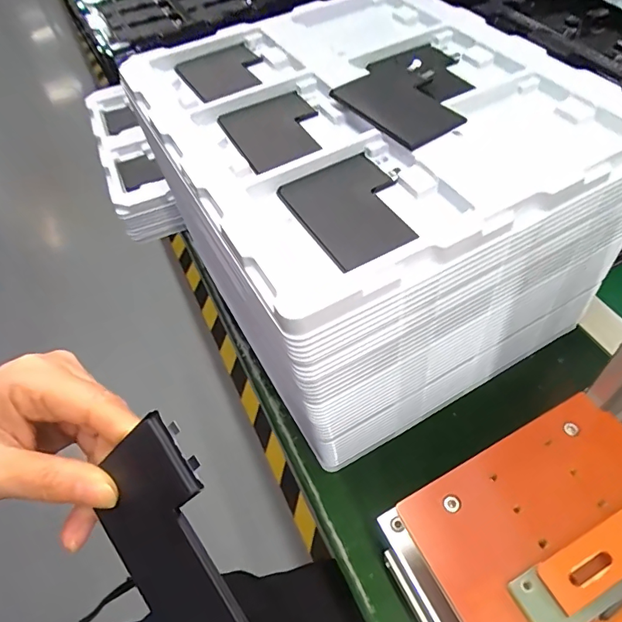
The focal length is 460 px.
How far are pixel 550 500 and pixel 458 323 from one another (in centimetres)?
11.7

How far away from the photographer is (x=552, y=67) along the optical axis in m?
0.32

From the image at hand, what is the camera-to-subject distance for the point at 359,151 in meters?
0.30

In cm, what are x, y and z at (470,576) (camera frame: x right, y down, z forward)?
(8.1, 13.4, 21.7)

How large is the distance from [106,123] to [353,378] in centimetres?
64.8

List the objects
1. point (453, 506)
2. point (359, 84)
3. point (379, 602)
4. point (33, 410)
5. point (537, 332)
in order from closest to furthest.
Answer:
point (33, 410) < point (453, 506) < point (379, 602) < point (359, 84) < point (537, 332)

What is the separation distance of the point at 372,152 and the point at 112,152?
461 millimetres

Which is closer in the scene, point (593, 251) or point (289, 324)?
point (289, 324)

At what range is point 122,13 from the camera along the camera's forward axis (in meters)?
0.79

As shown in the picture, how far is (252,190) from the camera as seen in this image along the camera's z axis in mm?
285

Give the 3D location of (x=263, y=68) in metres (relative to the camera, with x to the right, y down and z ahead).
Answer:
(-0.036, -0.196, 0.397)

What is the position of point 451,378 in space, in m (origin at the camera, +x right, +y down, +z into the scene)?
(0.111, 0.054, 0.347)

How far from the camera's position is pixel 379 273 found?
22.7cm

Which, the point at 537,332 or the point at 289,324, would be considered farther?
the point at 537,332

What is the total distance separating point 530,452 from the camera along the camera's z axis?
24.7cm

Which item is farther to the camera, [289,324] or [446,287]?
[446,287]

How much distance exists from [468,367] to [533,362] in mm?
96

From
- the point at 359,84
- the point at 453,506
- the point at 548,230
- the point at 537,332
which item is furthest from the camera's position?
the point at 537,332

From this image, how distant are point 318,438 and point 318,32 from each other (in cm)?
35.4

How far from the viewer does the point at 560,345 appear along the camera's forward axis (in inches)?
16.24

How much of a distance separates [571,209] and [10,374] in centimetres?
30.2

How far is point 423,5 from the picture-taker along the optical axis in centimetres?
41.6

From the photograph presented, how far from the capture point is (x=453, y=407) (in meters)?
0.39
